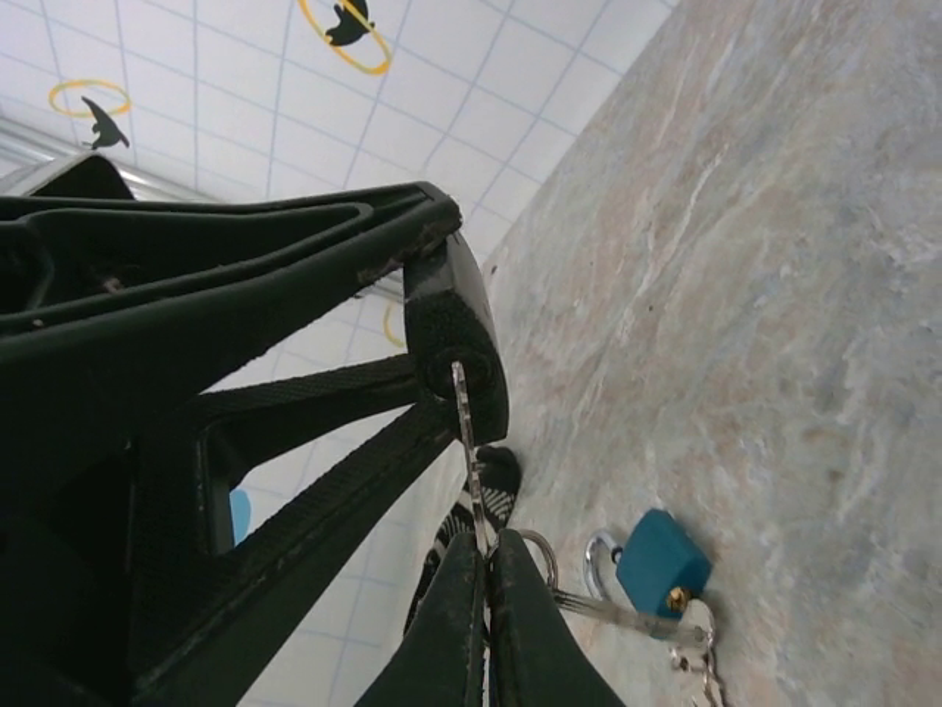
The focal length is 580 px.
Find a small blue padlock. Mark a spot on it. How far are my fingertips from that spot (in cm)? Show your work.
Where the fingertips would meet: at (489, 564), depth ≈ 9.5 cm
Small blue padlock: at (663, 570), depth ≈ 22.1 cm
Forward = object depth - fingertip depth = 22.1 - 9.5 = 12.6 cm
Right of the fingertips ≈ 7.0 cm
Down from the fingertips ≈ 4.9 cm
Total distance = √(forward² + right² + down²) = √(12.6² + 7.0² + 4.9²) = 15.2 cm
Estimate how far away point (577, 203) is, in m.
0.487
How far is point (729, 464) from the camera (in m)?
0.226
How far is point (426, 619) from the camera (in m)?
0.066
